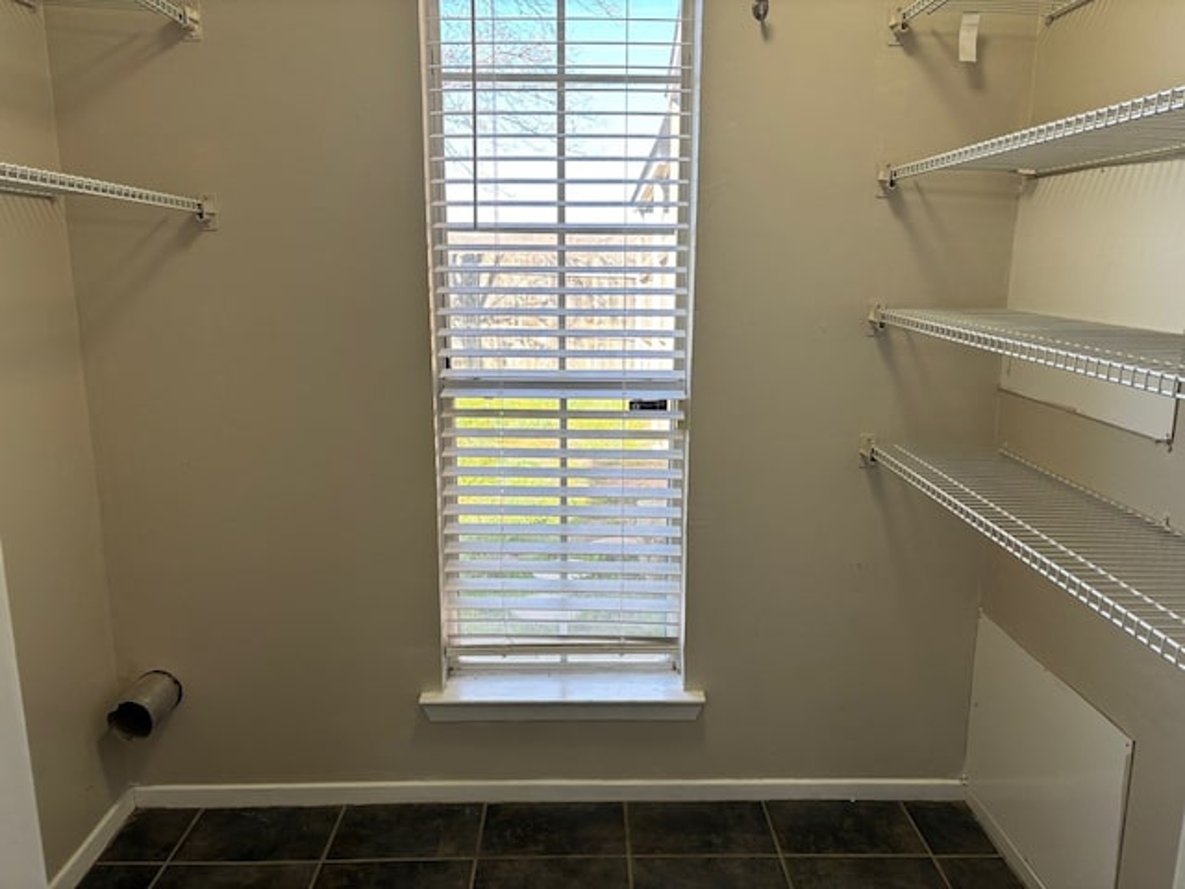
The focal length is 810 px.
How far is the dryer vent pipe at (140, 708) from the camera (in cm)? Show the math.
Edge pixels: (172, 674), (120, 735)
Real span ≈ 19.5 cm
Span in pixels = sqrt((172 - 120)^2 + (735 - 674)^2) = 80 px
Depth = focal length * real span / span in pixels = 810 * 19.5 / 80 = 197.4 cm
